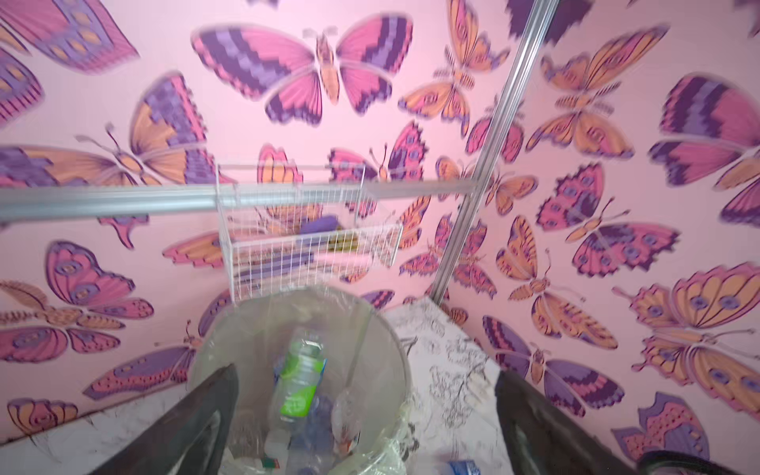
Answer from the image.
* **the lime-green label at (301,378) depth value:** 37.1cm
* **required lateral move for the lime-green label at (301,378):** left
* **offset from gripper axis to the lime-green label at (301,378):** 9.1cm left, 24.9cm down
